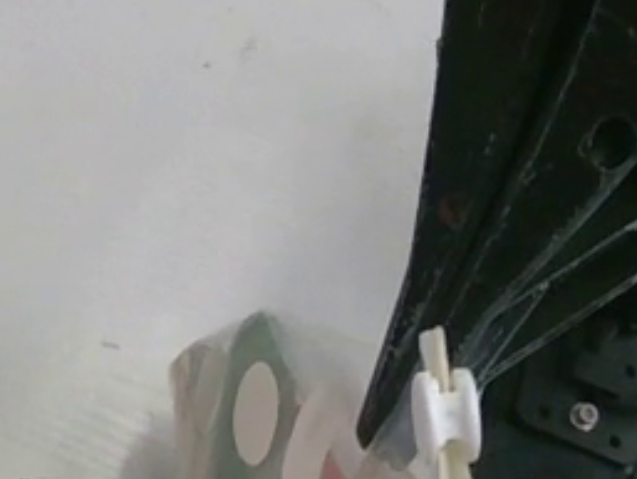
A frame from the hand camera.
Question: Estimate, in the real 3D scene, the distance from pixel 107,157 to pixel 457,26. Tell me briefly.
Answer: Estimated: 34.3 centimetres.

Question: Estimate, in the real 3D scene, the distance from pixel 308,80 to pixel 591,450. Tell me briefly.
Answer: Estimated: 23.2 centimetres.

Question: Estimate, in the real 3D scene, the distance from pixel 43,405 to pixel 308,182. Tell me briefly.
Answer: Estimated: 16.9 centimetres.

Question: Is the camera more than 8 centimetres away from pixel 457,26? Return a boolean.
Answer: true

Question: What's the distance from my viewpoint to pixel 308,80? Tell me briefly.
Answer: It's 55.9 centimetres away.

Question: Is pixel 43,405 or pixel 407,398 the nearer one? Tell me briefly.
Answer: That's pixel 407,398.

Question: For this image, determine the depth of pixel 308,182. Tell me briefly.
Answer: Estimated at 53.4 centimetres.

